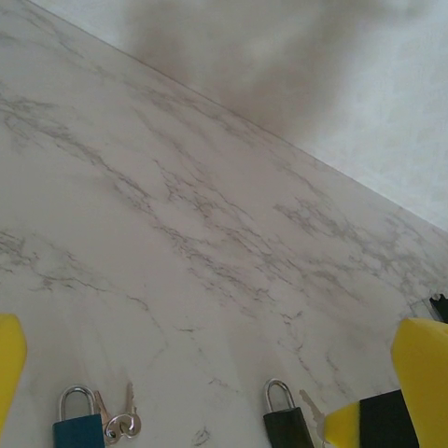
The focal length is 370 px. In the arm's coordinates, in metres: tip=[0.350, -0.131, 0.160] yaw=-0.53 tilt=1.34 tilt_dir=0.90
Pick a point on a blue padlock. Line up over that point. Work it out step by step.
Blue padlock: pixel (80, 431)
Spot straight below the gripper: below the image
Offset right in the image ~ 0.004 m
Offset up in the image ~ 0.008 m
Image right, in the arm's axes = (cos(yaw), sin(yaw)) = (cos(-0.53), sin(-0.53)) = (0.863, -0.506)
Image up, in the arm's axes = (-sin(yaw), cos(yaw)) = (0.506, 0.863)
Move = offset right * image right + offset up * image up = 0.004 * (0.863, -0.506) + 0.008 * (0.506, 0.863) = (0.008, 0.005) m
Goal = tip + move = (0.350, -0.131) + (0.008, 0.005) = (0.358, -0.126) m
Length of the move = sqrt(0.008**2 + 0.005**2) = 0.009 m
Lined up before the move (within 0.02 m)? 0.009 < 0.02, so yes
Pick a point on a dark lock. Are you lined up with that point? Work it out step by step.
Dark lock: pixel (286, 427)
Spot straight below the gripper: below the image
Offset right in the image ~ 0.142 m
Offset up in the image ~ 0.031 m
Image right, in the arm's axes = (cos(yaw), sin(yaw)) = (cos(-0.53), sin(-0.53)) = (0.863, -0.506)
Image up, in the arm's axes = (-sin(yaw), cos(yaw)) = (0.506, 0.863)
Move = offset right * image right + offset up * image up = 0.142 * (0.863, -0.506) + 0.031 * (0.506, 0.863) = (0.138, -0.045) m
Goal = tip + move = (0.350, -0.131) + (0.138, -0.045) = (0.488, -0.176) m
Length of the move = sqrt(0.138**2 + (-0.045)**2) = 0.145 m
Lined up (within 0.02 m)? 0.145 >= 0.02, so no
